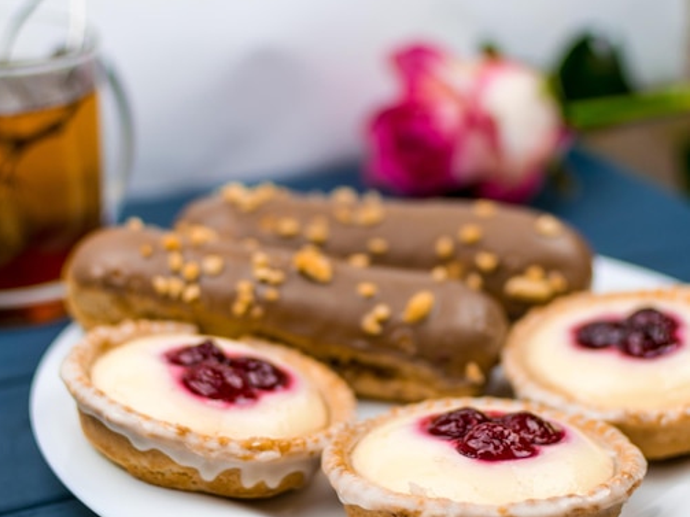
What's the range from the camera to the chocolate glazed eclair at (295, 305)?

22.2 in

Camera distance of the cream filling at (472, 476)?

18.6 in

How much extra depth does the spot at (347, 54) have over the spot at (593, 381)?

10.8 in

